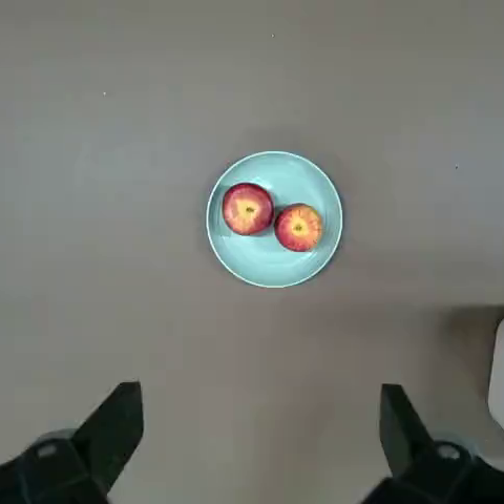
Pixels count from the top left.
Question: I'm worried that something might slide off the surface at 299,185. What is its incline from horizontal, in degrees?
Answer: 7 degrees.

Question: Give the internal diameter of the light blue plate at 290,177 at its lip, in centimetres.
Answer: 19 cm.

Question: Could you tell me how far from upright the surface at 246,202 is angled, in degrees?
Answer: 85 degrees.

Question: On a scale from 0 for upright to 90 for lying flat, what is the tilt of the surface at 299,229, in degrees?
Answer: 87 degrees.

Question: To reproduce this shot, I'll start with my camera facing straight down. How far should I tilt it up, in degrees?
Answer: 7 degrees.

